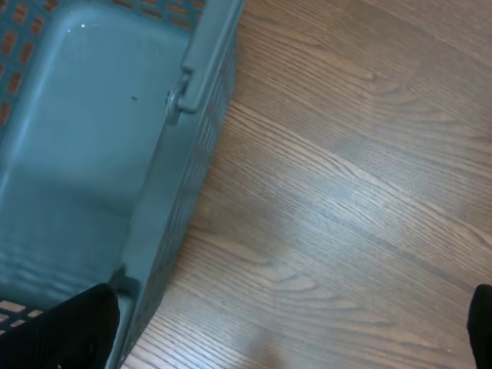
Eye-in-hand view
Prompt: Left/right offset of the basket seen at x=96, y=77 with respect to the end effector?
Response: 9 in to the left

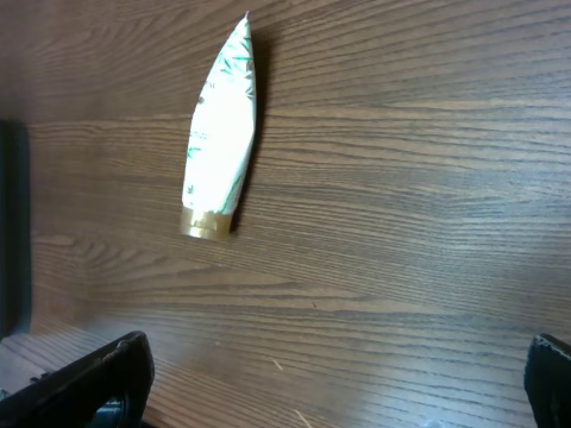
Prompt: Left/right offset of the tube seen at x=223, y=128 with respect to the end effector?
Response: 4 in to the left

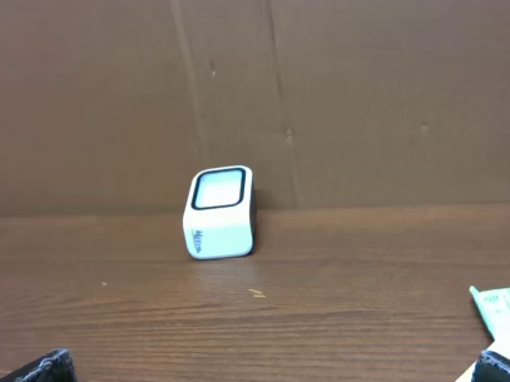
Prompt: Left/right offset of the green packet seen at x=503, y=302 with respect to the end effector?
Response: 8 in to the right

